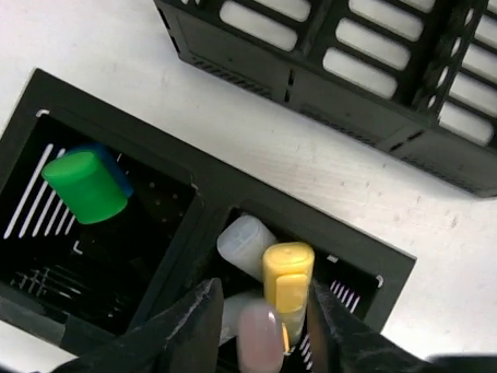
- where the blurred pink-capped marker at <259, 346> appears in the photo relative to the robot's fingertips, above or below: below
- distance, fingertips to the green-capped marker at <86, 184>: 11 cm
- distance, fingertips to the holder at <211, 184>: 6 cm
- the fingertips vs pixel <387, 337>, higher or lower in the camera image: higher
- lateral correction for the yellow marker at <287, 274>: 1 cm right
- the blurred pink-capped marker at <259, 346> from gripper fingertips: 6 cm
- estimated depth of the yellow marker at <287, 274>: 19 cm
